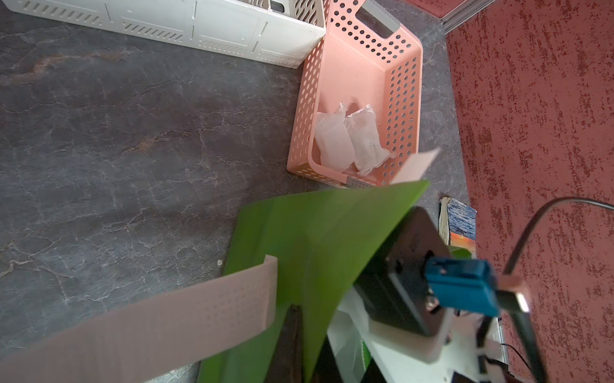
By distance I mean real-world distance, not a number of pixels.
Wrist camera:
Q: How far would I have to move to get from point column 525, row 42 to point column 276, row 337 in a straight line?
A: Roughly 81.5 cm in a straight line.
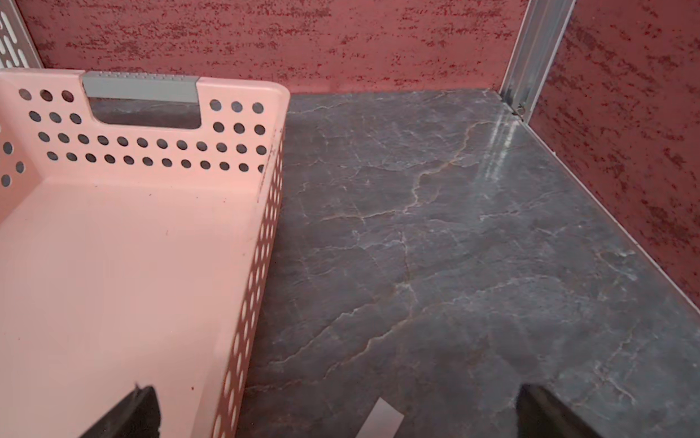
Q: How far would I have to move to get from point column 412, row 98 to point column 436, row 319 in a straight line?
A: Roughly 26.2 cm in a straight line.
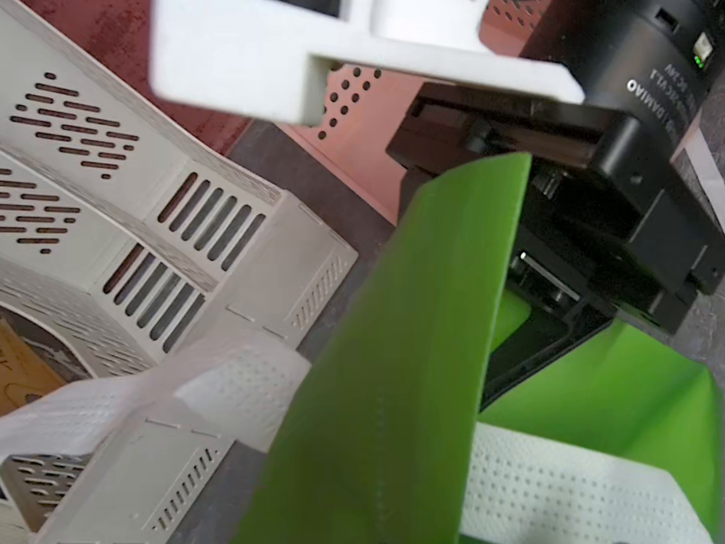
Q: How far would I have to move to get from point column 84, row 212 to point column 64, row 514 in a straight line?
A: Roughly 28.5 cm in a straight line.
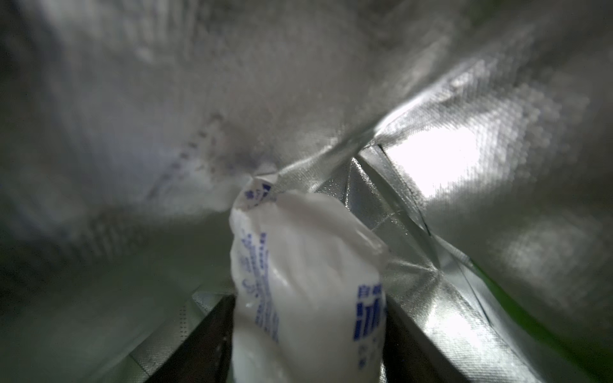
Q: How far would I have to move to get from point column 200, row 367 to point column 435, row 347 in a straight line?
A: Roughly 8.1 cm in a straight line.
